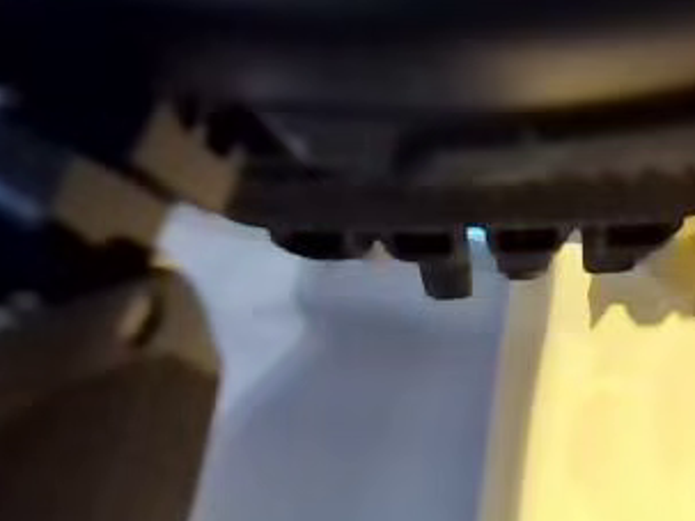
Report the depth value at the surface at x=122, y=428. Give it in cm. 5.2 cm
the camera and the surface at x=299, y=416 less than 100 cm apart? Yes
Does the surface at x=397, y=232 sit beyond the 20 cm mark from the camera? No
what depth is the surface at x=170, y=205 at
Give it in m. 0.059 m
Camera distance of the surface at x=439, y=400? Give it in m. 0.824 m
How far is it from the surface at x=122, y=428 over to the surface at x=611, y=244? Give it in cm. 7.0 cm
